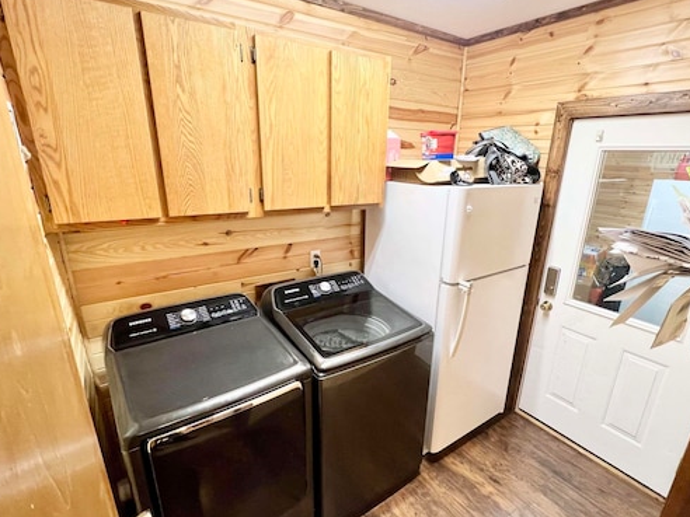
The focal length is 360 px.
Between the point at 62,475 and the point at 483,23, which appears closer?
the point at 62,475

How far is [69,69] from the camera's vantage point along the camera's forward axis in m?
1.08

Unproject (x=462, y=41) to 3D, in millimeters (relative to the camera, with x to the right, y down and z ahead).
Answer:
(734, -1337, 2250)

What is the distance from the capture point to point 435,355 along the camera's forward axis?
176 cm

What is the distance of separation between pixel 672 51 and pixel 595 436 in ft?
6.38

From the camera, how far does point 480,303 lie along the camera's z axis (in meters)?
1.81

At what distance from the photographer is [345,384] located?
4.58 feet

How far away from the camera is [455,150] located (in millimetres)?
2398

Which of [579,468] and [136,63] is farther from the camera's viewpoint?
[579,468]

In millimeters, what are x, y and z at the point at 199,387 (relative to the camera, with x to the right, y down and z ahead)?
(-472, 428, 1185)

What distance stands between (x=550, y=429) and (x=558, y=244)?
118cm

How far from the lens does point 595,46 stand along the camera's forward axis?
1722 millimetres

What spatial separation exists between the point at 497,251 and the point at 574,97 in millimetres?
902

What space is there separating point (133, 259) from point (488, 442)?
7.10 ft

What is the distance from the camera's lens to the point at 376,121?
1685 millimetres

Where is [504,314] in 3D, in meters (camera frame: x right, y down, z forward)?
(0.90, 0.32, 1.96)

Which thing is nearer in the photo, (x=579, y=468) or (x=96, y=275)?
(x=96, y=275)

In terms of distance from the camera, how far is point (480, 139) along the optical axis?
208cm

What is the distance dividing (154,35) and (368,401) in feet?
4.92

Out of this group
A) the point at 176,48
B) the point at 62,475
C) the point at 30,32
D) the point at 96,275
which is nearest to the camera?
the point at 62,475

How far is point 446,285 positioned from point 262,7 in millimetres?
1495

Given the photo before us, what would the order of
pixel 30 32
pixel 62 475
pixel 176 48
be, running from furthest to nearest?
pixel 176 48, pixel 30 32, pixel 62 475

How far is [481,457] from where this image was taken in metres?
2.00
